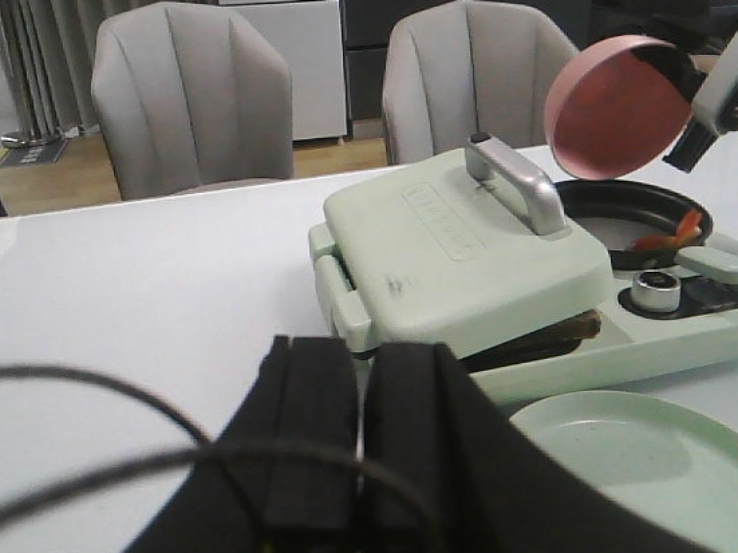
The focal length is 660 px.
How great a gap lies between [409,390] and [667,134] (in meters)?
0.551

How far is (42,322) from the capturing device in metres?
0.636

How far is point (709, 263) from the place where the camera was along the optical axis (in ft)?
1.566

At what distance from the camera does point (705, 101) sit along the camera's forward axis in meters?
0.440

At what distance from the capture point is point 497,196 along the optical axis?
526 mm

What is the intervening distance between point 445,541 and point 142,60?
5.581 ft

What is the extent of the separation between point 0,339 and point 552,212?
0.502 metres

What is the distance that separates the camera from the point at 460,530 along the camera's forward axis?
0.245ft

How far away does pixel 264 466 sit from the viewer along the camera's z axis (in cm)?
7.7

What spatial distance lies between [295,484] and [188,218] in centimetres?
79.5

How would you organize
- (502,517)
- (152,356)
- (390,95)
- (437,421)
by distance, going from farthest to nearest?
(390,95)
(152,356)
(437,421)
(502,517)

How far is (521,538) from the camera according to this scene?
2.46 inches

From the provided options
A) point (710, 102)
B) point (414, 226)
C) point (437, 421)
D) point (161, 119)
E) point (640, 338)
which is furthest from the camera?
point (161, 119)

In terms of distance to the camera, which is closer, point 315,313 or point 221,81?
point 315,313

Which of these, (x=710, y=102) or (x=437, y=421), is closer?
(x=437, y=421)

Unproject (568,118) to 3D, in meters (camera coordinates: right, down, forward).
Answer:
(0.179, -0.142, 0.582)

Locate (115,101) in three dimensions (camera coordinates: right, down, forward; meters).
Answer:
(-0.588, -0.408, 1.511)

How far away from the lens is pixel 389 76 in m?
1.331

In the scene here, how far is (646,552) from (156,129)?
1.710 metres

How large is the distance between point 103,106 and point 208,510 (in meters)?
1.584

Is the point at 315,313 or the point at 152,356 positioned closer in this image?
the point at 152,356

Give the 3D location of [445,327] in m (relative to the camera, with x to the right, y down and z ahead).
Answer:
(0.048, 0.032, 0.420)

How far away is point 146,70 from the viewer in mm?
1591
